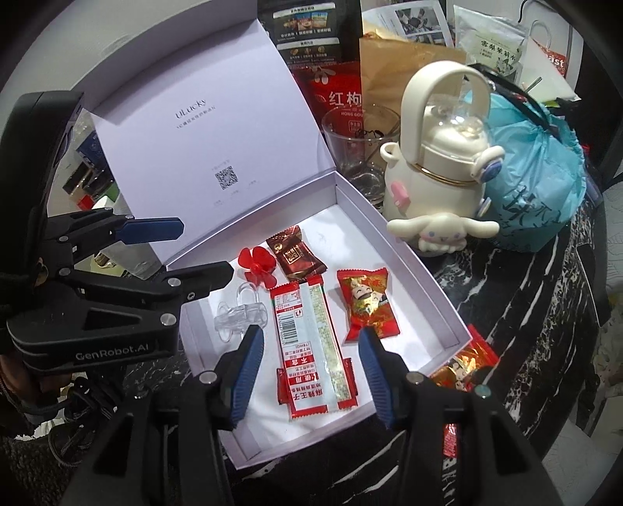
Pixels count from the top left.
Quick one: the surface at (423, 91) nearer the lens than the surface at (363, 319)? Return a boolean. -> True
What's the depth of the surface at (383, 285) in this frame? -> 0.222 metres.
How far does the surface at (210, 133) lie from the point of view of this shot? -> 0.199 metres.
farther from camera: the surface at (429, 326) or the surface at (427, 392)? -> The surface at (429, 326).
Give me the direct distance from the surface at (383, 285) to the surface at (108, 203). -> 0.348 metres.
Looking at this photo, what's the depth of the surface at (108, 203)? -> 0.220 metres.
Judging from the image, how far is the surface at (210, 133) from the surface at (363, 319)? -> 0.238 metres.
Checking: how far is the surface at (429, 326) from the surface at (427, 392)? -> 0.175 metres.
